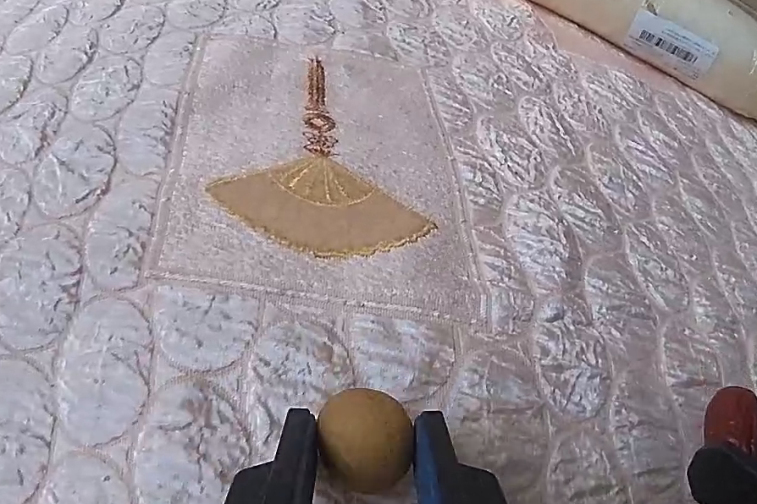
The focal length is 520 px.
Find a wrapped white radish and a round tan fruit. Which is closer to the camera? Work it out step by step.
Wrapped white radish: pixel (638, 7), depth: about 24.2 cm
Round tan fruit: pixel (366, 449), depth: about 11.2 cm
Depths: 11.2 < 24.2
Closer: round tan fruit
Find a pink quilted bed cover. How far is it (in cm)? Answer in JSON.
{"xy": [29, 174], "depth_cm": 15.5}
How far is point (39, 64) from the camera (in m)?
0.18
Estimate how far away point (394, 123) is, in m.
0.20
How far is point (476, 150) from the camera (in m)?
0.20
